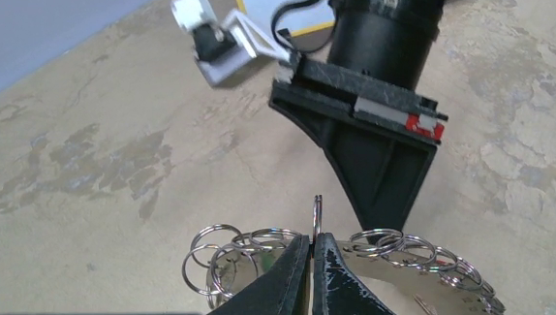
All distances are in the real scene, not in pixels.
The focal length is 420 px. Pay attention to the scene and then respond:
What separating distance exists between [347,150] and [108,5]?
23.67 inches

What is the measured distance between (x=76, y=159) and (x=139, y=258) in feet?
0.525

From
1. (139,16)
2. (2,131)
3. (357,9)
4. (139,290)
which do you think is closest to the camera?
(357,9)

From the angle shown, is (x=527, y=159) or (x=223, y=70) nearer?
(x=223, y=70)

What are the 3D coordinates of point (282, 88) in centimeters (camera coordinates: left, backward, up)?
(-0.3, -23.7, 3.8)

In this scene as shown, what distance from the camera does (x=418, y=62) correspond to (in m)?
0.225

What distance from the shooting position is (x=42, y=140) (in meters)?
0.481

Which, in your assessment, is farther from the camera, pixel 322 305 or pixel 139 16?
pixel 139 16

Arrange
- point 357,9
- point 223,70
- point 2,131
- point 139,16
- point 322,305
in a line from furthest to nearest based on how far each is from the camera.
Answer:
point 139,16 → point 2,131 → point 223,70 → point 357,9 → point 322,305

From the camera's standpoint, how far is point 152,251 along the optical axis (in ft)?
1.119

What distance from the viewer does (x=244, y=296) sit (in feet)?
0.295

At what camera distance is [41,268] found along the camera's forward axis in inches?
13.81

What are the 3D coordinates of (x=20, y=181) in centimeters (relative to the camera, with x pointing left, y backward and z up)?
(24.5, -43.6, -2.4)

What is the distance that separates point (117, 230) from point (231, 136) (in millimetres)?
133

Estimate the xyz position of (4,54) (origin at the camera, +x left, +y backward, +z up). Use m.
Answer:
(0.360, -0.612, 0.136)

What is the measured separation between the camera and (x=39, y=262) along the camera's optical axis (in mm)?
357

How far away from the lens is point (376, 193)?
24.3 centimetres

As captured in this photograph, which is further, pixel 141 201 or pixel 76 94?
pixel 76 94

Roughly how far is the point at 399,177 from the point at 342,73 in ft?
0.232

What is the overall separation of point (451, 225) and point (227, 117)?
0.253m

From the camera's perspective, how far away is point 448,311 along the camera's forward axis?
0.532 feet

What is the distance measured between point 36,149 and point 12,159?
23 mm

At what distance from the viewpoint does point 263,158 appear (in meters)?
0.392
